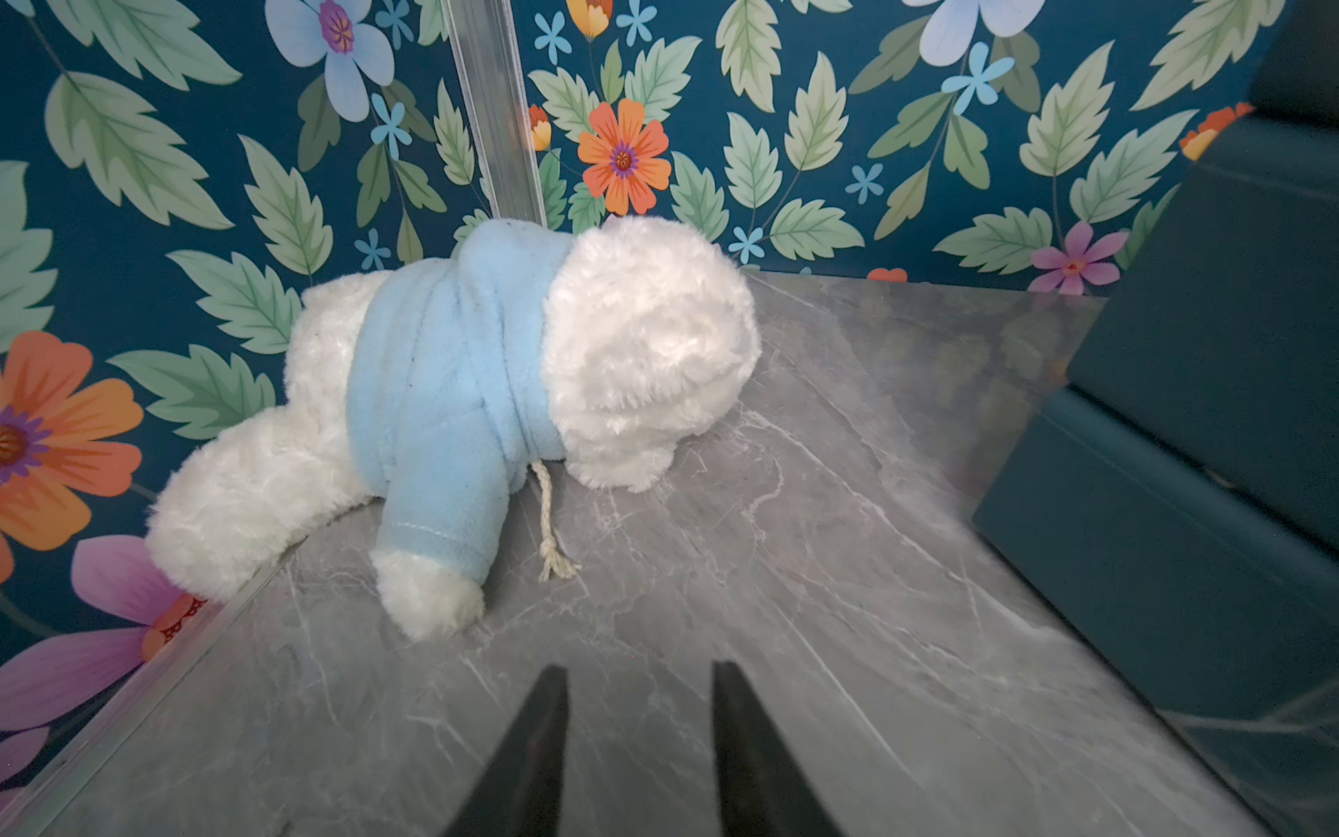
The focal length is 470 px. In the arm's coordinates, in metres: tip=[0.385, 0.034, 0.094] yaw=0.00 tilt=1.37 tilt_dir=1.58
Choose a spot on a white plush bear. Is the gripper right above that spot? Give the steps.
White plush bear: at (508, 406)
Where the gripper would land: (659, 813)
Gap right in the picture ≈ -0.057 m
Gap up in the picture ≈ 0.107 m
Picture right, in the arm's axes = (cos(yaw), sin(yaw)) = (cos(0.00), sin(0.00)) = (1.000, 0.000)
Picture up, in the arm's axes = (-sin(yaw), cos(yaw)) = (0.000, 1.000)
Move = gap right × picture right + gap up × picture up = -0.057 × (1.000, 0.000) + 0.107 × (0.000, 1.000) = (-0.057, 0.107) m
Target = tip + move = (0.385, 0.034) + (-0.057, 0.107) = (0.328, 0.141) m
Distance to move = √((-0.057)² + 0.107²) = 0.121 m
Lined up (within 0.02 m)? 0.121 ≥ 0.02, so no
